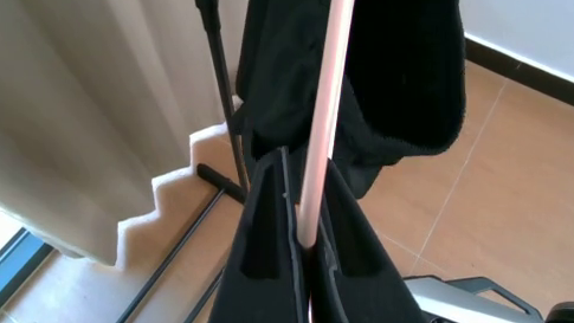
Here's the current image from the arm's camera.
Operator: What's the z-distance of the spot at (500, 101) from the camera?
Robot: 142 cm.
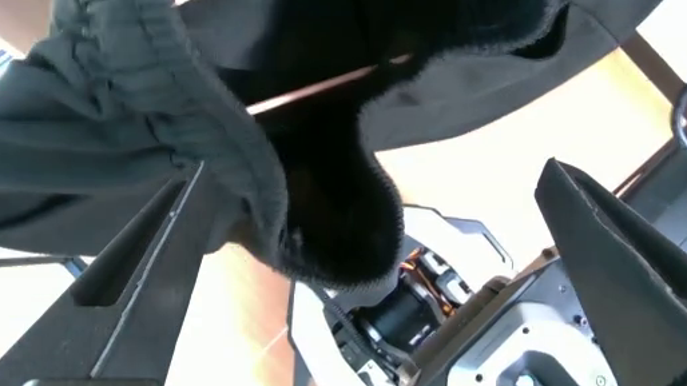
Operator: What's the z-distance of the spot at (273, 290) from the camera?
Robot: 121 cm.
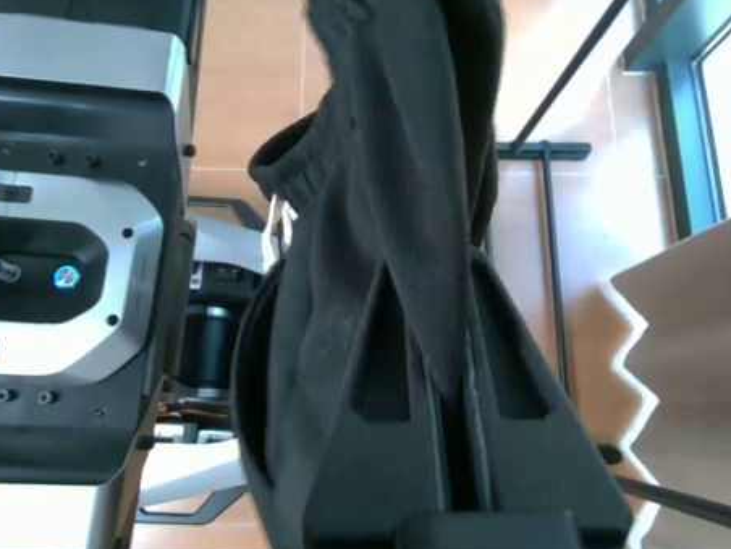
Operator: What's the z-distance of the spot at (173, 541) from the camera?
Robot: 110 cm.
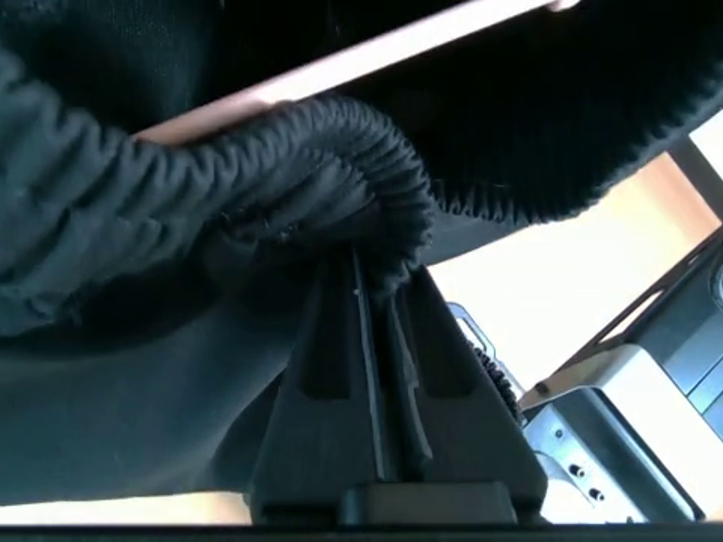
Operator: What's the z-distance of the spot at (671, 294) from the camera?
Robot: 41 cm.
